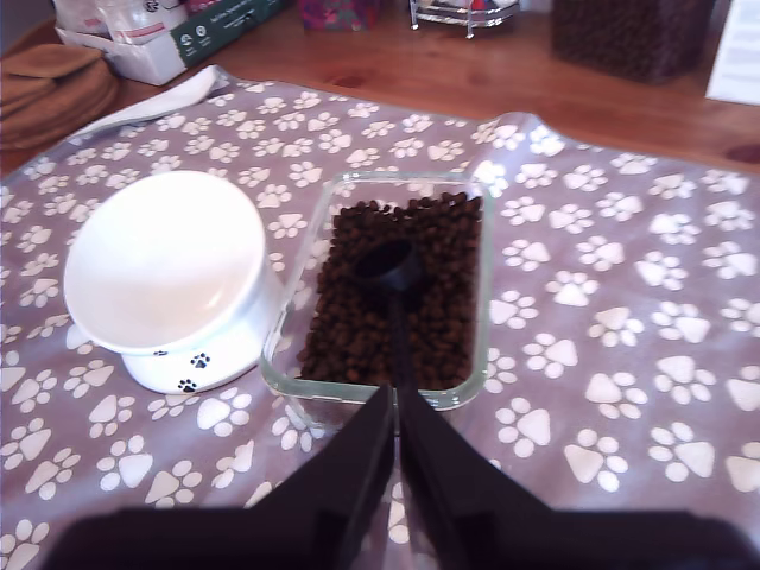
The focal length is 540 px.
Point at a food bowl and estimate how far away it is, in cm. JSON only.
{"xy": [172, 287], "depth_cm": 37.5}
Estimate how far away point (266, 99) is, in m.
0.61
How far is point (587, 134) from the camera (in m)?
0.49
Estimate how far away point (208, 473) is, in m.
0.32
